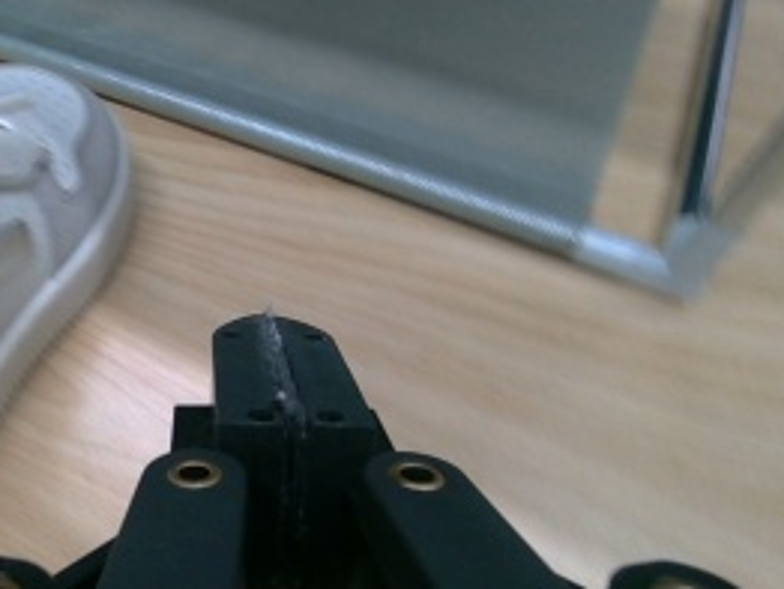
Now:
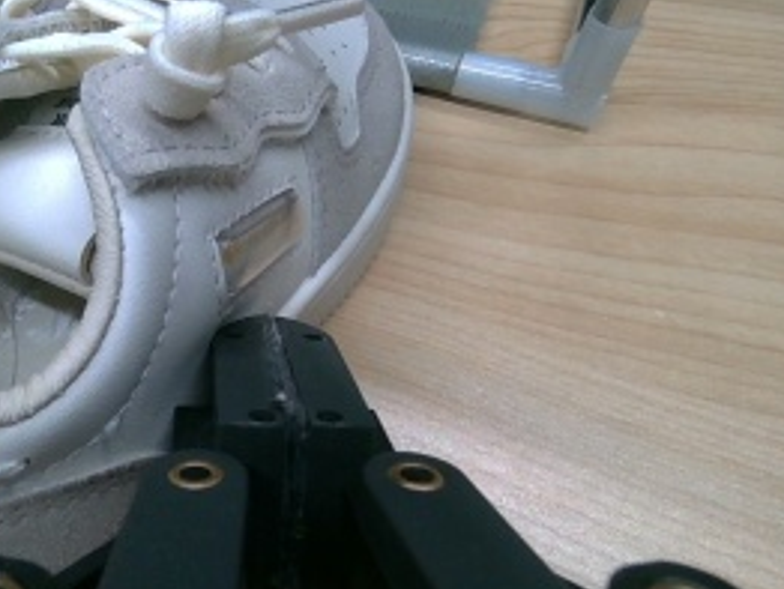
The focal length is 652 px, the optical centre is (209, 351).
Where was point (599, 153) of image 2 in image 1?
[696, 327]
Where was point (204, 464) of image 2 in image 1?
on the gripper
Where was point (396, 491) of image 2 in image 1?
on the gripper
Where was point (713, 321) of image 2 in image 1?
out of view
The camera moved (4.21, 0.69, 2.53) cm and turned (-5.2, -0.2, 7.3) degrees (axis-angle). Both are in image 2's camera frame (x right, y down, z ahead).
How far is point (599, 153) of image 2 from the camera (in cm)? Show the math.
In image 1: (696, 327)
Lens distortion: small
Corrected for the turn = (696, 327) rotated by (5.2, 0.2, -7.3) degrees = (694, 204)
Parallax in x = 694 - 599 = 95 px
Pixels from centre = 694 - 209 = 485 px
Depth = (focal length × move right - pixels from centre × move ahead) / parallax = (652 × 4.21 - 485 × 2.53) / 95 = (2744.92 - 1227.05) / 95 = 1517.87 / 95 = 16.0 cm
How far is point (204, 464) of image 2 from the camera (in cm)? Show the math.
In image 1: it moves with the camera, so can't triangulate
Depth by eye ≈ 7.3 cm
